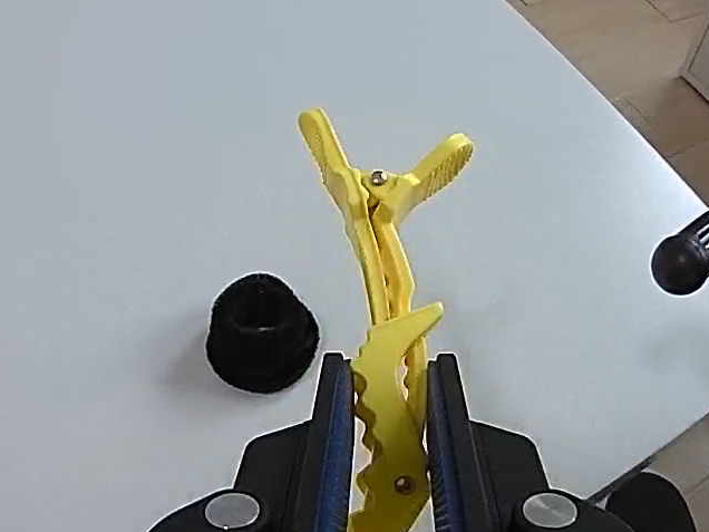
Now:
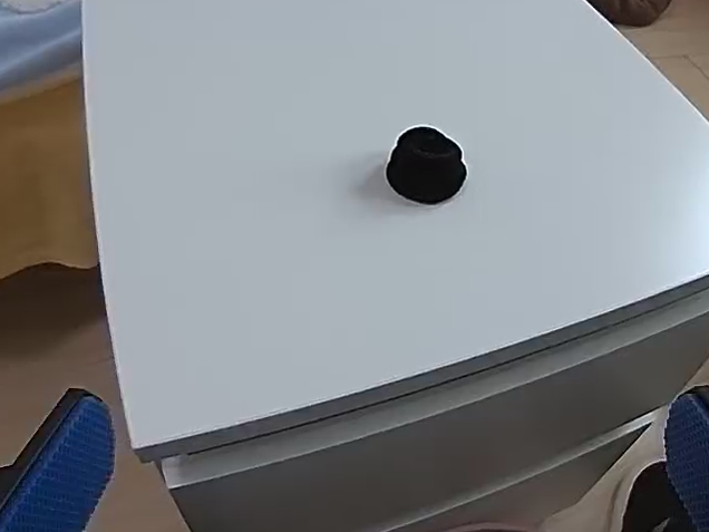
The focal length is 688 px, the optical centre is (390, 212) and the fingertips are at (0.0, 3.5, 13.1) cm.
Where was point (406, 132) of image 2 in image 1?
[229, 287]
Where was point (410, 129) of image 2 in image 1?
[235, 283]
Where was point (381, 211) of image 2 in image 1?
[201, 408]
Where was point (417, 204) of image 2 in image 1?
[248, 394]
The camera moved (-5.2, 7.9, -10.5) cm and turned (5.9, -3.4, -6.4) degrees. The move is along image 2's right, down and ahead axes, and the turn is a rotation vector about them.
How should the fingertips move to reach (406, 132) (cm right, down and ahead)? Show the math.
In image 1: (229, 287)
Lens distortion: small
With the camera's turn undone = (229, 287) rotated by (-5.9, 3.4, 6.4) degrees = (258, 342)
Shift in y = 342 − 132 = 210 px
Pixels from centre = 342 − 212 = 130 px
Depth = (focal length × move down − pixels from centre × move ahead) ÷ shift = (688 × 7.9 − 130 × (-10.5)) ÷ 210 = (5435.2 − (-1365)) ÷ 210 = 6800.2 ÷ 210 = 32.4 cm
Right of the camera = (x − centre x) × depth ÷ focal length = (406 − 390) × 32.4 ÷ 688 = 0.8 cm
Down from the camera = (y − centre y) × depth ÷ focal length = (132 − 212) × 32.4 ÷ 688 = -3.8 cm
From the fingertips = (right, down, depth) − fingertips = (0.8, -3.8, 32.4) − (0.0, 3.5, 13.1) = (0.8, -7.3, 19.3) cm
Between the fingers? no
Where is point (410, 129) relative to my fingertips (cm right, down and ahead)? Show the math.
In image 1: (235, 283)
Lens distortion: small
With the camera's turn undone = (235, 283) rotated by (-5.9, 3.4, 6.4) degrees = (264, 339)
Shift in y = 339 − 129 = 210 px
Pixels from centre = 339 − 212 = 127 px
Depth = (focal length × move down − pixels from centre × move ahead) ÷ shift = (688 × 7.9 − 127 × (-10.5)) ÷ 210 = (5435.2 − (-1333.5)) ÷ 210 = 6768.7 ÷ 210 = 32.2 cm
Right of the camera = (x − centre x) × depth ÷ focal length = (410 − 390) × 32.2 ÷ 688 = 0.9 cm
Down from the camera = (y − centre y) × depth ÷ focal length = (129 − 212) × 32.2 ÷ 688 = -3.9 cm
From the fingertips = (right, down, depth) − fingertips = (0.9, -3.9, 32.2) − (0.0, 3.5, 13.1) = (0.9, -7.4, 19.1) cm
Between the fingers? no
